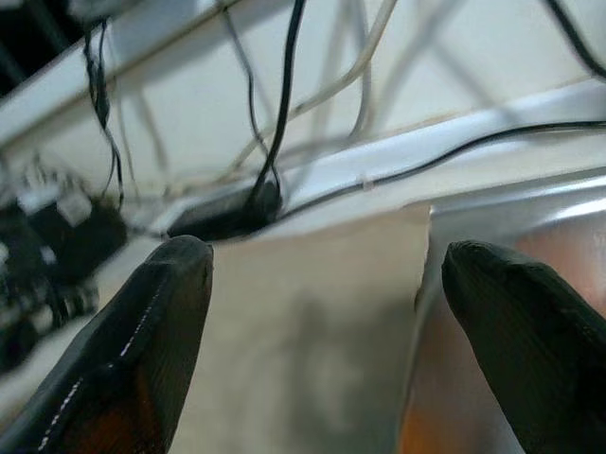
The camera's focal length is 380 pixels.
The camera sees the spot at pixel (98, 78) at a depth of 37.7 cm.
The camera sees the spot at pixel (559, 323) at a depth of 6.2 cm.
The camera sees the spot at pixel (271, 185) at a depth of 40.5 cm.
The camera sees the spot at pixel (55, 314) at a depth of 42.2 cm.
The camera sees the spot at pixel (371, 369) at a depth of 18.8 cm.
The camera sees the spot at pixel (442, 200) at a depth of 29.5 cm.
